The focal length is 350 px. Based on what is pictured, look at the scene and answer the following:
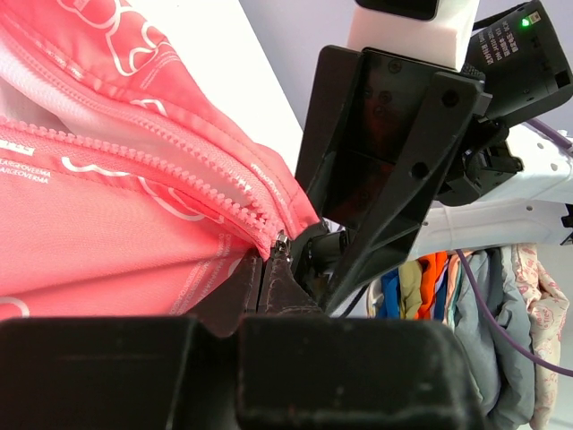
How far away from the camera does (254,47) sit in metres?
0.59

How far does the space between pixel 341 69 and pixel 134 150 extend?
4.26 inches

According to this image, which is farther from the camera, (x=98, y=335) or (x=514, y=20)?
(x=514, y=20)

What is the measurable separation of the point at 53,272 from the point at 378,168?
17.0cm

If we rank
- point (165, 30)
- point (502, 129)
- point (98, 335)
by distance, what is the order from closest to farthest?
point (98, 335) → point (502, 129) → point (165, 30)

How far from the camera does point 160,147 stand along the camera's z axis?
168 millimetres

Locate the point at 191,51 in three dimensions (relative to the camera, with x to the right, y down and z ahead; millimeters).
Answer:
(-109, -205, 430)

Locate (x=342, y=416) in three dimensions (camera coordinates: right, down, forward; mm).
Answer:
(5, 16, 29)

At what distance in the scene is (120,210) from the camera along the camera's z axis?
0.18m

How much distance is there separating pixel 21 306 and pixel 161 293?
0.203ft

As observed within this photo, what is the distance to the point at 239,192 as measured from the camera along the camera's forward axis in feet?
0.50

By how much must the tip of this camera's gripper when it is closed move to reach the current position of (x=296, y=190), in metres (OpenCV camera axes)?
(0.013, -0.030, 0.017)

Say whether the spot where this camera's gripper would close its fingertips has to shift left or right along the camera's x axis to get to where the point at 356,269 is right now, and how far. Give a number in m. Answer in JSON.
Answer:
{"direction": "right", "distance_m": 0.043}

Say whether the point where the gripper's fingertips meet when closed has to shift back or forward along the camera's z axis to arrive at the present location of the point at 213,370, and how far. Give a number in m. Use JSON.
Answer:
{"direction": "back", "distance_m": 0.098}

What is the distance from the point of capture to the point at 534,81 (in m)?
0.20

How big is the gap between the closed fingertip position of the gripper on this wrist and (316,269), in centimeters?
40.4

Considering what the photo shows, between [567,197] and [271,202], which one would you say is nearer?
[271,202]

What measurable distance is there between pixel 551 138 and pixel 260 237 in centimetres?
32.1

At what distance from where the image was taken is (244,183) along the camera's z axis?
15.4cm

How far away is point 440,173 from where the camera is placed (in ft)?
0.55

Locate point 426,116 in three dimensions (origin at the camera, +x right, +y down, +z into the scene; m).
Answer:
(0.065, -0.045, 0.156)

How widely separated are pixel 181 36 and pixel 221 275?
36.0 cm

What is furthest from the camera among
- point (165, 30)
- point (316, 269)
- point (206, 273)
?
point (316, 269)

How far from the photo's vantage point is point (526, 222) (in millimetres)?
418

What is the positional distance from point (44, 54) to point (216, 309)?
17.4 cm

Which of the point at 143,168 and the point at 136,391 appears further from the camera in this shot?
the point at 143,168

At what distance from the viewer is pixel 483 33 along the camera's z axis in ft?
0.69
